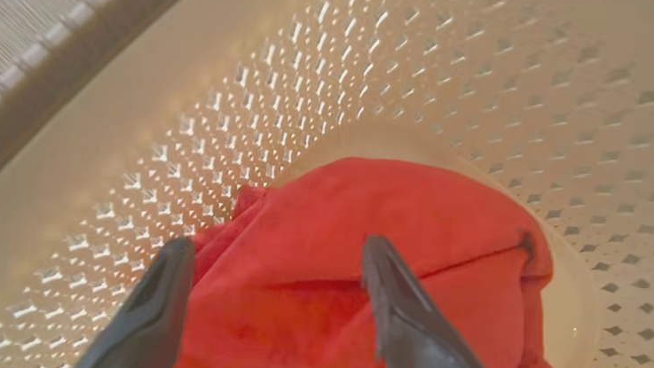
If I'm looking through this camera, how far away is the surface at (2,137)?
Options: 38.7 cm | 25.7 cm | 17.1 cm
25.7 cm
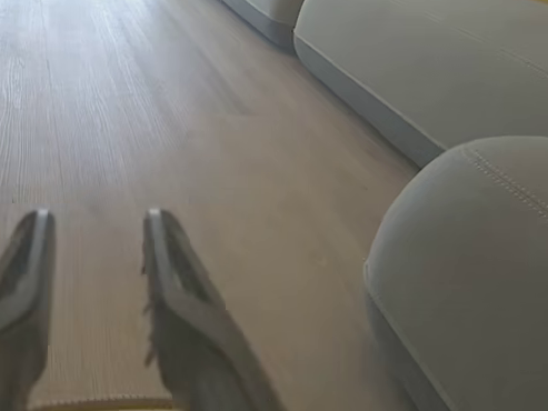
If I'm looking through this camera, how far away is the surface at (172,172)?
Options: 80.3 cm | 113.4 cm | 160.1 cm
113.4 cm
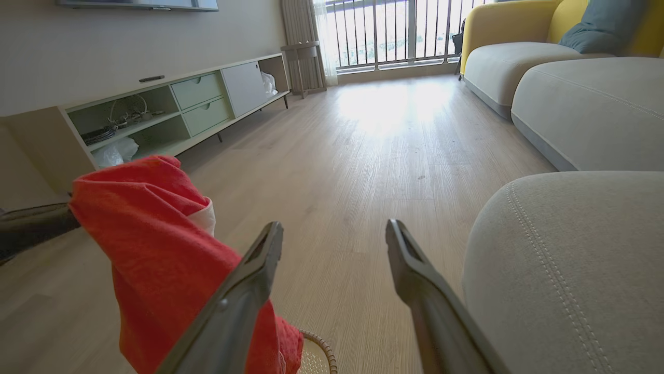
If I'm looking through this camera, how far away is the surface at (359,299)?
Options: 35.2 cm | 64.0 cm | 116.4 cm
64.0 cm
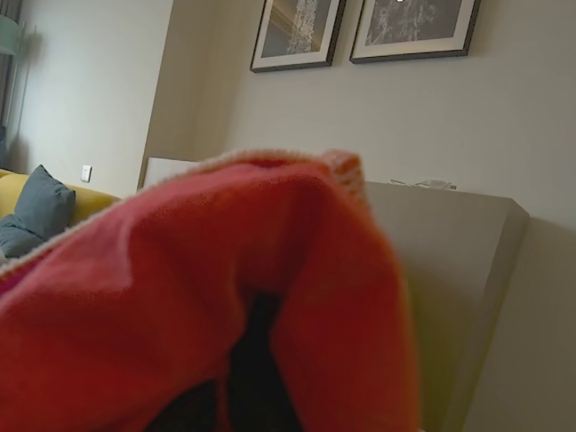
If I'm looking through this camera, how far away is the surface at (338,101)?
Options: 172.2 cm | 369.1 cm | 252.1 cm
172.2 cm
